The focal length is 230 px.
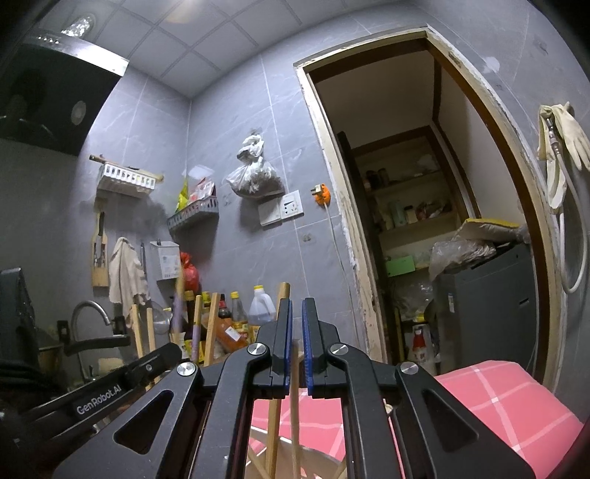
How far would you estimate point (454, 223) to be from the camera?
62.76 inches

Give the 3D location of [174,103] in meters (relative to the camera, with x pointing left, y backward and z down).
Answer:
(0.762, -1.100, -0.920)

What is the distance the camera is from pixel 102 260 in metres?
0.614

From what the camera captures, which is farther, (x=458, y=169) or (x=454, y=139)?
(x=458, y=169)

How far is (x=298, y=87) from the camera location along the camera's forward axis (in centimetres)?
83.4

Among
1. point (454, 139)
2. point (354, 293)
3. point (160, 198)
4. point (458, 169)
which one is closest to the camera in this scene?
point (354, 293)

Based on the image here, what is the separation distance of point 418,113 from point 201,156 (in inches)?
70.88

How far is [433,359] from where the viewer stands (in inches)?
48.63

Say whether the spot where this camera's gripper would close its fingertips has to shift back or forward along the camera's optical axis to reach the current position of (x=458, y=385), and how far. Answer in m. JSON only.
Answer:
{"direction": "forward", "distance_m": 0.097}

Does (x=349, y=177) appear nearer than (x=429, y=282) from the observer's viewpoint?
Yes

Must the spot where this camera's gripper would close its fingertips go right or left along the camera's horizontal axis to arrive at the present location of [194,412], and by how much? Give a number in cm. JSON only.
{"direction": "left", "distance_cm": 3.3}

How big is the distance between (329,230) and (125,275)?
0.755 metres

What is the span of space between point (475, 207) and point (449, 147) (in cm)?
54.4

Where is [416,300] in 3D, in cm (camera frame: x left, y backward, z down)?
(-102.2, -163.4, 44.5)

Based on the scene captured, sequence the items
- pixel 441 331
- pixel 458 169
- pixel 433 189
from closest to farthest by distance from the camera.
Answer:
pixel 441 331, pixel 458 169, pixel 433 189

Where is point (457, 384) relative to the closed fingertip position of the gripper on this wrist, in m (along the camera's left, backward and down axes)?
(-0.255, -0.103, 0.180)

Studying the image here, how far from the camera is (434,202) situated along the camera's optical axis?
1.670 m

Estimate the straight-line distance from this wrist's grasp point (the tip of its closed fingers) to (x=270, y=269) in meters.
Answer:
0.683

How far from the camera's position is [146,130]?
89.2 centimetres

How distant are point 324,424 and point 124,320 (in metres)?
0.744

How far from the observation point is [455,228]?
5.215 feet

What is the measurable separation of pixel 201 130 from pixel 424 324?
1.972 meters

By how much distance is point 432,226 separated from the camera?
1.694m

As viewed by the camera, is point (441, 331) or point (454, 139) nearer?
point (441, 331)

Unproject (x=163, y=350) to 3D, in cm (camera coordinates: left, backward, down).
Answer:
(10.1, -14.2, 8.2)

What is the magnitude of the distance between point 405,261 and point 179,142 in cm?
177.4

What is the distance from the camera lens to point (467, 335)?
0.742 m
